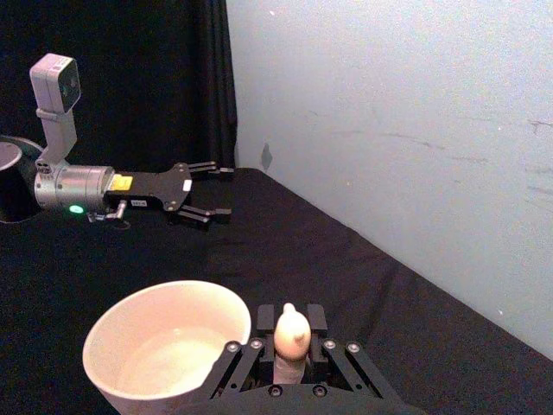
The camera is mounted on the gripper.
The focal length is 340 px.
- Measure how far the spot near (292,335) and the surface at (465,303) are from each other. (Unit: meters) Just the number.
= 0.366
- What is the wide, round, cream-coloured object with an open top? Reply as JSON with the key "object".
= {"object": "bowl"}
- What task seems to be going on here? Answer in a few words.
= Picking and placing an object
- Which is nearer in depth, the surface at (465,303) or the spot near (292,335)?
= spot near (292,335)
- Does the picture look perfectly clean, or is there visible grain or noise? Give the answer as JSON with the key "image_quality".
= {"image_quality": "visible grain or noise"}
